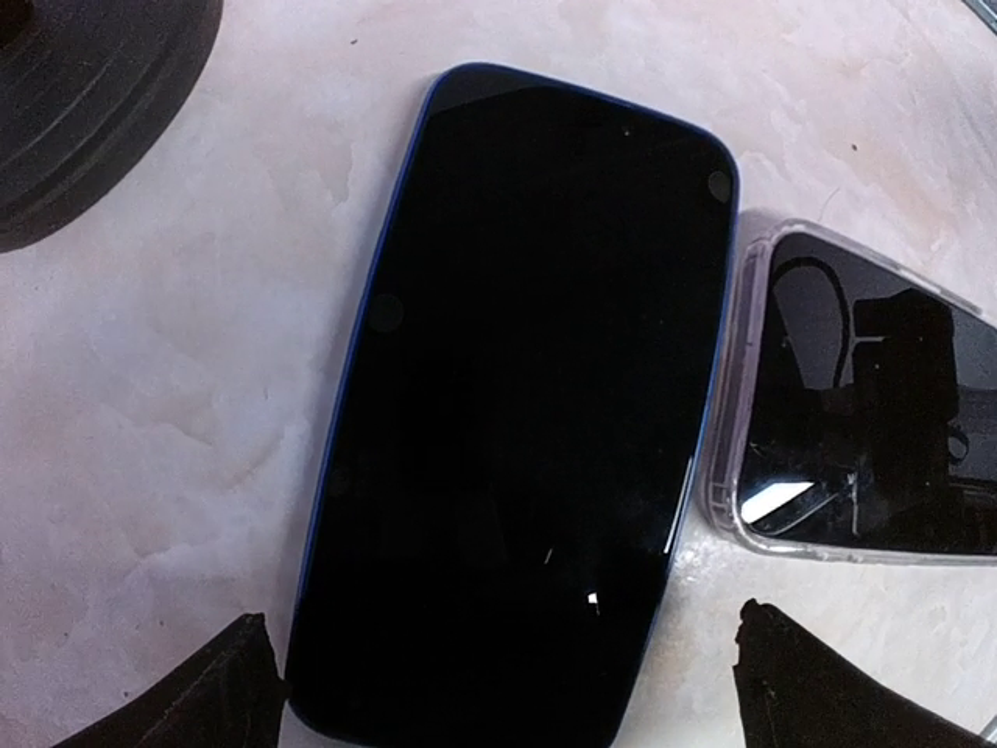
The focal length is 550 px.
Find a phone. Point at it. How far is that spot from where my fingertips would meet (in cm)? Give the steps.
Where the fingertips would meet: pixel (506, 647), depth ≈ 9.4 cm
Phone: pixel (524, 390), depth ≈ 10.5 cm
Forward = object depth - fingertip depth = 10.5 - 9.4 = 1.1 cm
Right of the fingertips ≈ 0.3 cm
Down from the fingertips ≈ -4.8 cm
Total distance = sqrt(forward^2 + right^2 + down^2) = sqrt(1.1^2 + 0.3^2 + (-4.8)^2) = 4.9 cm
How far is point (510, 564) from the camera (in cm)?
10.3
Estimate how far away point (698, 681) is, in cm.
11.1
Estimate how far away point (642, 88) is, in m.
0.121
